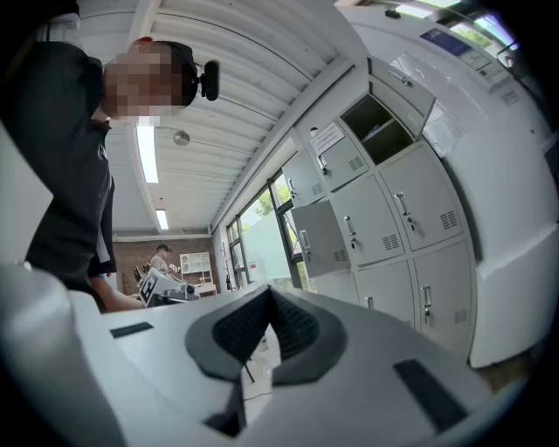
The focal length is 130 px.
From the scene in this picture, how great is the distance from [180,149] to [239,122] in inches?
40.57

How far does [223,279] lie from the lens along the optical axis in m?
4.070

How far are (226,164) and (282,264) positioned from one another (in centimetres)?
216.6

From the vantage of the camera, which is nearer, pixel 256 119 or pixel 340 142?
pixel 340 142

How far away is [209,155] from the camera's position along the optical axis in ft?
6.535

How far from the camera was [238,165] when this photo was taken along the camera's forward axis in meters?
2.434

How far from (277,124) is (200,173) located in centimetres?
167.8

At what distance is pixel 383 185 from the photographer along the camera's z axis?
0.554m

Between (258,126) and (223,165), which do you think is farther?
(223,165)

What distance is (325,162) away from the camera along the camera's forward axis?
0.804 meters

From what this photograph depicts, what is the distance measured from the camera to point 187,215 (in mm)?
3542

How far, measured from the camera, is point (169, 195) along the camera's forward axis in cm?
255.4

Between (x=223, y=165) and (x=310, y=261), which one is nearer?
(x=310, y=261)

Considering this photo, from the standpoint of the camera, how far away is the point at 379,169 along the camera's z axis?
56.0 centimetres

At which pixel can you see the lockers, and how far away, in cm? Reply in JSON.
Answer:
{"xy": [394, 209], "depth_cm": 51.5}

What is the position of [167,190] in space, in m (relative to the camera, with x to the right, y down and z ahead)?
(-2.364, -0.675, 2.377)

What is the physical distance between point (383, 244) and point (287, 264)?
6.007 ft

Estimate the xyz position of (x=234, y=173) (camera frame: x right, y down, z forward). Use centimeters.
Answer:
(-85.8, -101.0, 260.7)
